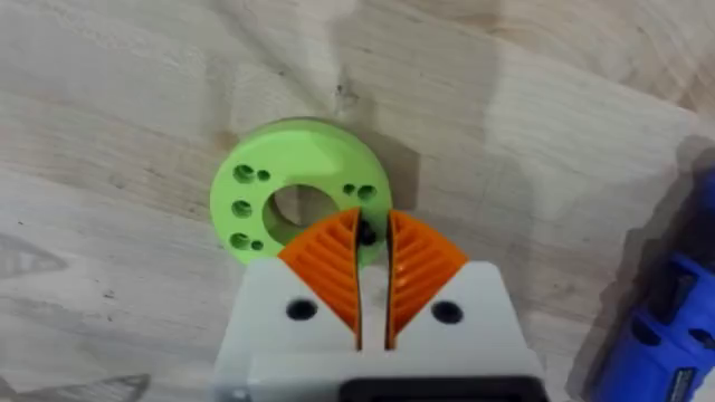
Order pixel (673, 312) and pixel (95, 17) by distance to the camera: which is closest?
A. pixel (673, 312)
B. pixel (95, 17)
B
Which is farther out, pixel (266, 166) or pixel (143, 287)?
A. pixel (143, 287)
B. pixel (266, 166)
A
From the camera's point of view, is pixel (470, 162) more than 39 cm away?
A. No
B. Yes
A
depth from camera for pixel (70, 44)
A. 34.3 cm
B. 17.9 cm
B
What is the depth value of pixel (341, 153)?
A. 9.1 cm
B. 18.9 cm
B
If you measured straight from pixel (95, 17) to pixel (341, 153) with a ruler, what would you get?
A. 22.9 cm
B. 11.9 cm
B
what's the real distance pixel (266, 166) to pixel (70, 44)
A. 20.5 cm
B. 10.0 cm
B
